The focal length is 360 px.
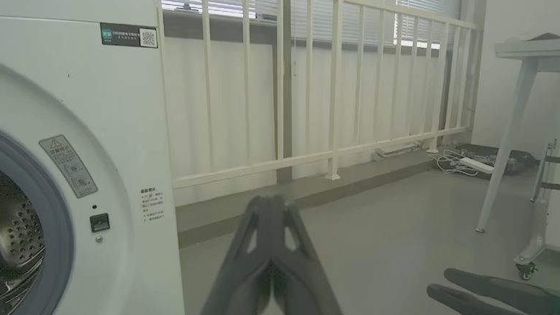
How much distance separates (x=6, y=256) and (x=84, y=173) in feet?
1.012

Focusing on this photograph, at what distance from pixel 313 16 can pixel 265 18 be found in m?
0.197

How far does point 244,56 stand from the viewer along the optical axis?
1374mm

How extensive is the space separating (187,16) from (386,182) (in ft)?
3.934

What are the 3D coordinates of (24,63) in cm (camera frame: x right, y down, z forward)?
(-25.9, -9.5, 35.0)

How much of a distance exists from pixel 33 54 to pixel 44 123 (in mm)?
74

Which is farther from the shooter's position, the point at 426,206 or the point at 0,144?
the point at 426,206

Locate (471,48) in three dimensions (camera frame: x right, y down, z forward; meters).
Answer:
(1.127, -0.636, 2.051)

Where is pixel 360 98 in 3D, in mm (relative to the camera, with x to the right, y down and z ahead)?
(367, -268, 1610)

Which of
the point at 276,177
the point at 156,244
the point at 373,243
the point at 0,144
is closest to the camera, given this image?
the point at 0,144

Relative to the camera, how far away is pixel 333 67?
1506mm

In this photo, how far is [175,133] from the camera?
1.370 m

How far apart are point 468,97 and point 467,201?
0.789 meters

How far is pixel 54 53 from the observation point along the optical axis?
36.4 centimetres

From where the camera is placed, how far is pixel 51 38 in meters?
0.361

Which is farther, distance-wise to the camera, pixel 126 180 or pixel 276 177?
pixel 276 177

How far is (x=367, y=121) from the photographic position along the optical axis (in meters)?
1.711

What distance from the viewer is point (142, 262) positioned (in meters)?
0.473

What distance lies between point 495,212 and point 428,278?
26.12 inches

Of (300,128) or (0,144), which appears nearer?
(0,144)

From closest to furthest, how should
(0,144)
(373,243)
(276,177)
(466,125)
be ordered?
(0,144) < (373,243) < (276,177) < (466,125)

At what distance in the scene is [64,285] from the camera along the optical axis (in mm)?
430

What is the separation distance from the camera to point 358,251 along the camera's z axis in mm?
1269
